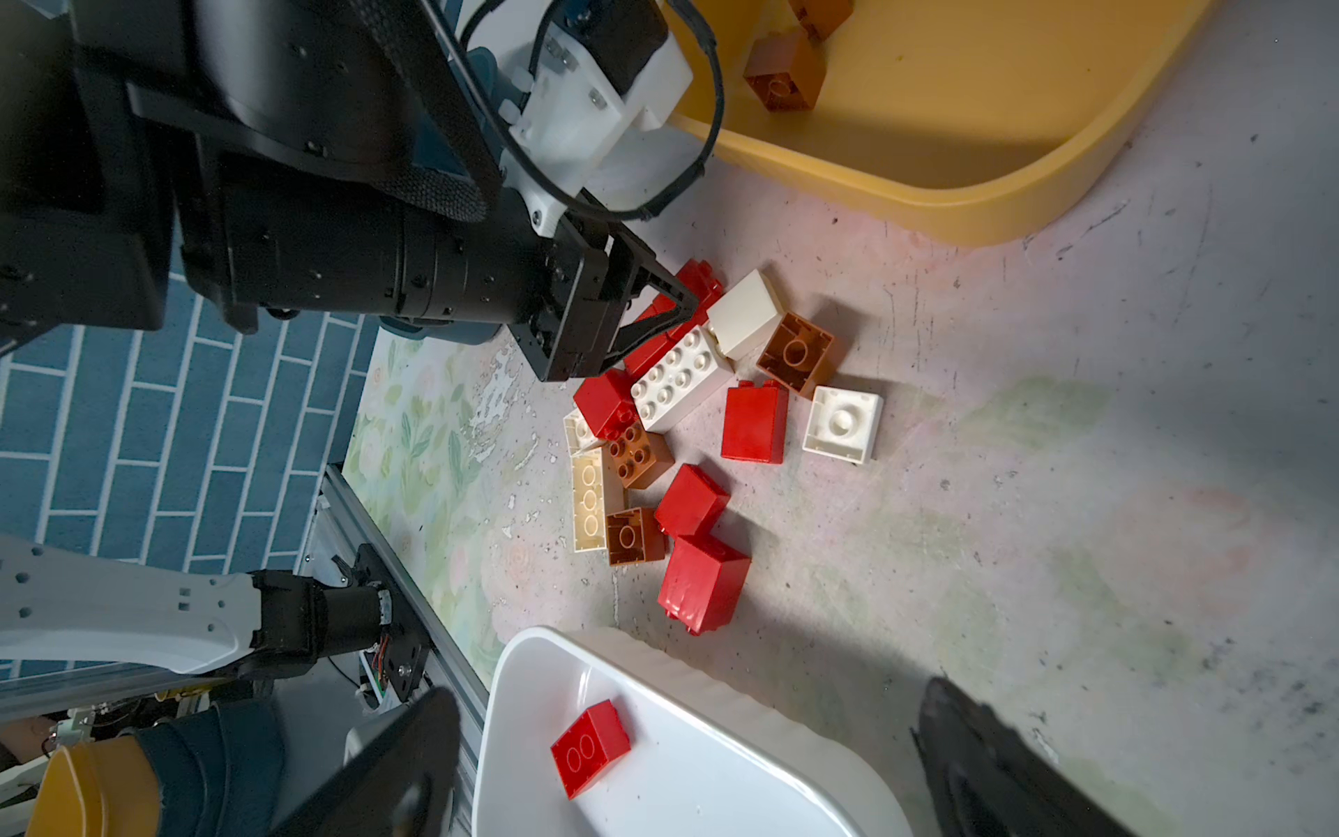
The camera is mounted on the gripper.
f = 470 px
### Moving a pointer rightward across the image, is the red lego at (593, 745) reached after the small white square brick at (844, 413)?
no

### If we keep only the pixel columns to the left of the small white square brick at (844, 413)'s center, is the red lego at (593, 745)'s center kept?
yes

